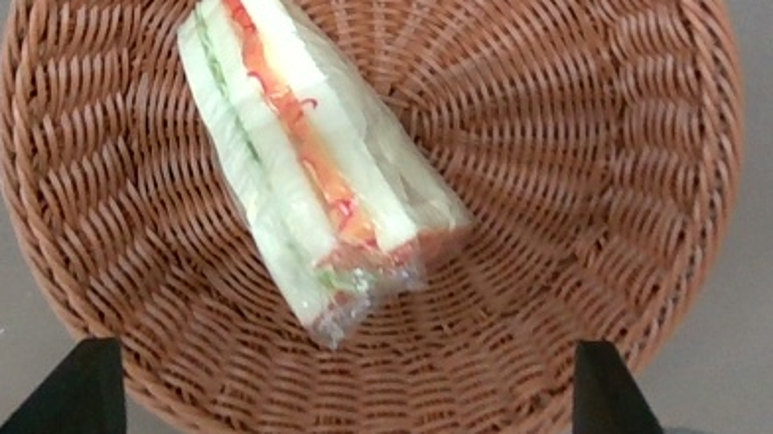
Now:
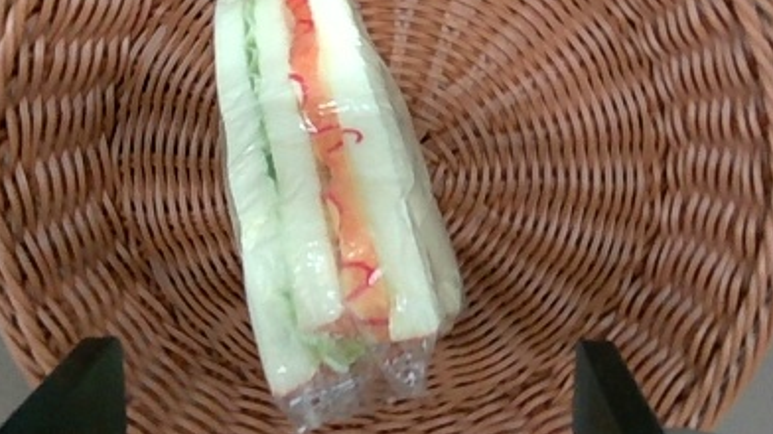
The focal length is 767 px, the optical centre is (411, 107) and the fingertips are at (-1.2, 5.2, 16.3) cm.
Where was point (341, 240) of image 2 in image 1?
[322, 188]
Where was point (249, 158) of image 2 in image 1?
[234, 151]
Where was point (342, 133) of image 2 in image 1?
[300, 104]
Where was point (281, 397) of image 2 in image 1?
[310, 326]
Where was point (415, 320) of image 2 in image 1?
[398, 232]
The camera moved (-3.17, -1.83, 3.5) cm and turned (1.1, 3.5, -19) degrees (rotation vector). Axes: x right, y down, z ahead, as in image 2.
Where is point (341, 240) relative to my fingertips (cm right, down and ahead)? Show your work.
Same point in image 1: (322, 188)
Lens distortion: small
Without the rotation = (322, 188) rotated by (-1.1, -3.5, 19) degrees = (250, 162)
Shift in x = 250 - 341 = -91 px
Pixels from centre = 250 - 411 = -161 px
Depth = (focal length · move right - pixels from centre · move ahead) / shift = (767 · (-3.17) - (-161) · 3.5) / (-91) = (-2431.39 - (-563.5)) / (-91) = -1867.89 / (-91) = 20.5 cm
Right of the camera = (x - centre x) · depth / focal length = (341 - 411) · 20.5 / 767 = -1.9 cm
Down from the camera = (y - centre y) · depth / focal length = (240 - 107) · 20.5 / 767 = 3.6 cm
Offset = (right, down, depth) - fingertips = (-1.9, 3.6, 20.5) - (-1.2, 5.2, 16.3) = (-0.7, -1.6, 4.2) cm
Is that point where the fingertips would close? no
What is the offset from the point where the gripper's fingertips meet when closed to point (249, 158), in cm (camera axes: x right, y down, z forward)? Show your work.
Same point in image 1: (234, 151)
Lens distortion: small
Without the rotation = (234, 151) rotated by (-1.1, -3.5, 19) degrees = (177, 97)
Shift in x = 177 - 249 = -72 px
Pixels from centre = 177 - 411 = -234 px
Depth = (focal length · move right - pixels from centre · move ahead) / shift = (767 · (-3.17) - (-234) · 3.5) / (-72) = (-2431.39 - (-819)) / (-72) = -1612.39 / (-72) = 22.4 cm
Right of the camera = (x - centre x) · depth / focal length = (249 - 411) · 22.4 / 767 = -4.7 cm
Down from the camera = (y - centre y) · depth / focal length = (158 - 107) · 22.4 / 767 = 1.5 cm
Offset = (right, down, depth) - fingertips = (-4.7, 1.5, 22.4) - (-1.2, 5.2, 16.3) = (-3.5, -3.7, 6.1) cm
Is that point where the fingertips would close? no
